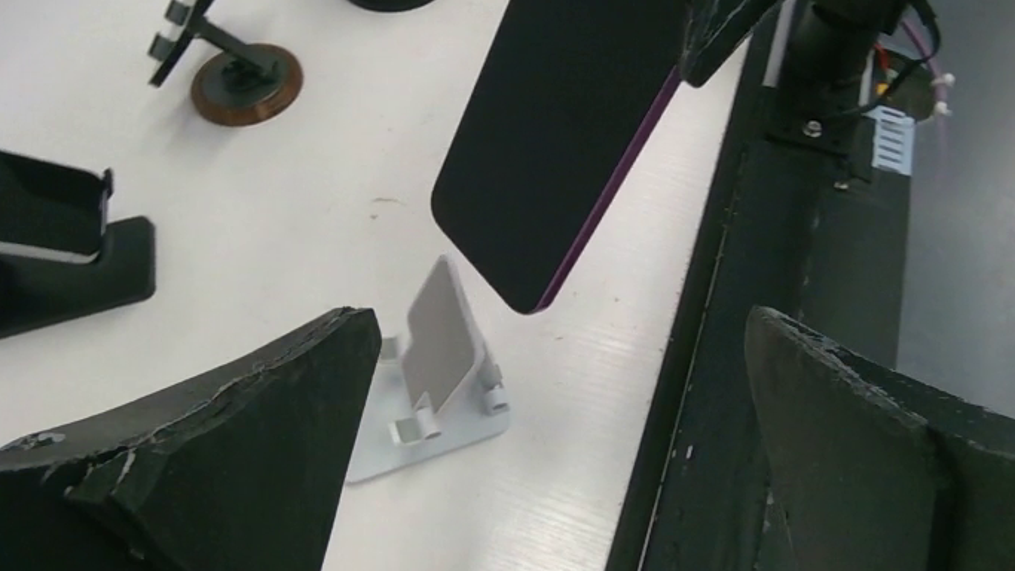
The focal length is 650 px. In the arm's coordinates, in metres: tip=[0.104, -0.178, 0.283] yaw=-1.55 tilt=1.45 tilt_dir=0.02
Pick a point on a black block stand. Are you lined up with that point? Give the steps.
Black block stand: at (88, 280)
Going straight down, the gripper lands at: (549, 527)
Offset right in the image ≈ -0.326 m
Offset up in the image ≈ 0.154 m
Image right, in the arm's axes = (cos(yaw), sin(yaw)) = (cos(-1.55), sin(-1.55)) = (0.021, -1.000)
Image up, in the arm's axes = (-sin(yaw), cos(yaw)) = (1.000, 0.021)
Move = offset right × image right + offset up × image up = -0.326 × (0.021, -1.000) + 0.154 × (1.000, 0.021) = (0.147, 0.329) m
Goal = tip + move = (0.104, -0.178) + (0.147, 0.329) = (0.251, 0.151) m
Distance to move = √(0.147² + 0.329²) = 0.360 m
Lined up (within 0.02 m)? 0.360 ≥ 0.02, so no
